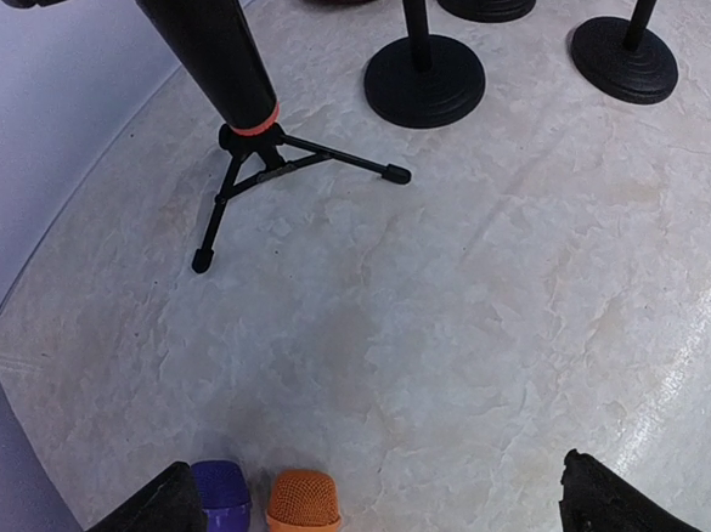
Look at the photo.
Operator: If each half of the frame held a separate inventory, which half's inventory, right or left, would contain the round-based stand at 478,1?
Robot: right
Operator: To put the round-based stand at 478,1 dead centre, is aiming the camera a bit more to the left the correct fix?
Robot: no
